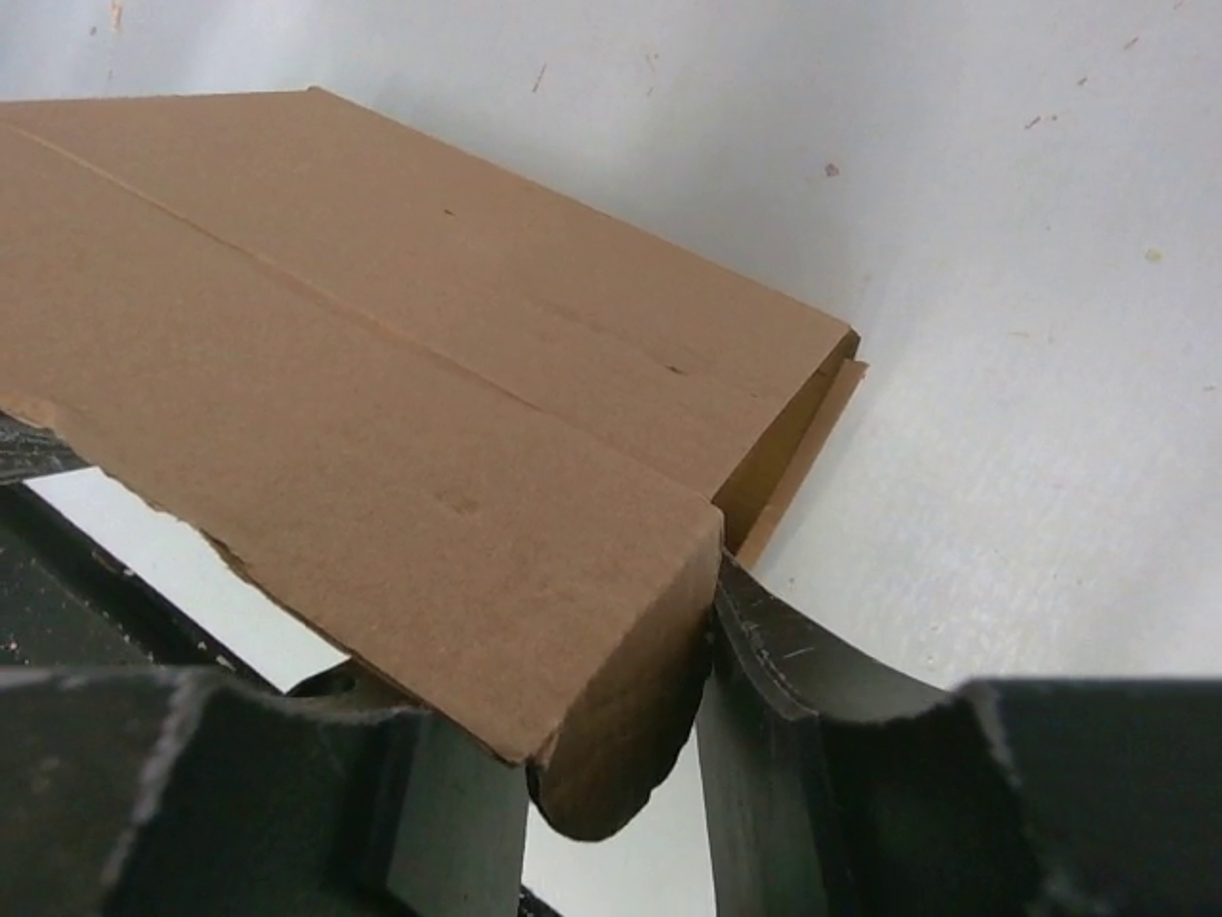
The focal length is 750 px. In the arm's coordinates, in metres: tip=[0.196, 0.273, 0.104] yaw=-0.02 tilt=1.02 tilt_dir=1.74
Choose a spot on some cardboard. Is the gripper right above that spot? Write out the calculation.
Cardboard: at (461, 411)
Where the gripper would land: (613, 548)
Error right in the picture ~ -0.008 m
Error up in the picture ~ 0.021 m
Picture right, in the arm's axes = (cos(yaw), sin(yaw)) = (cos(-0.02), sin(-0.02)) = (1.000, -0.020)
Picture up, in the arm's axes = (-sin(yaw), cos(yaw)) = (0.020, 1.000)
Move = error right * picture right + error up * picture up = -0.008 * (1.000, -0.020) + 0.021 * (0.020, 1.000) = (-0.008, 0.021) m
Goal = tip + move = (0.196, 0.273) + (-0.008, 0.021) = (0.188, 0.294) m
Length of the move = sqrt((-0.008)**2 + 0.021**2) = 0.022 m
Lined up (within 0.02 m)? 0.022 >= 0.02, so no
